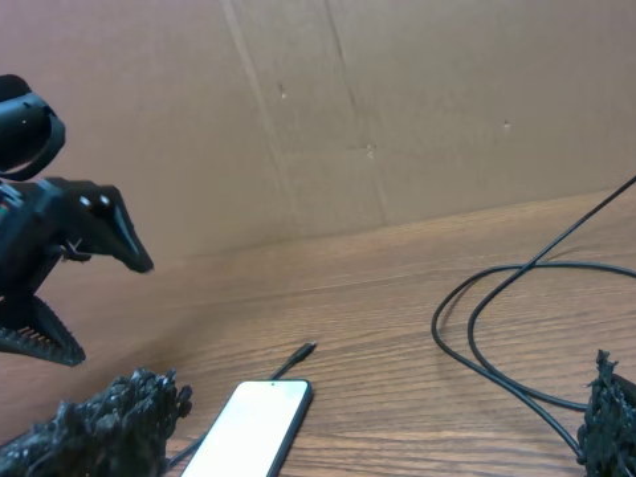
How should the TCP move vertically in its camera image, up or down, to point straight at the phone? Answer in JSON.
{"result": "down"}
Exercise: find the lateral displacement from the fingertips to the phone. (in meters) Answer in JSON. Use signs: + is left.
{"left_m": 0.106}
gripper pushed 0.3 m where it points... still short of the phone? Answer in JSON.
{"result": false}
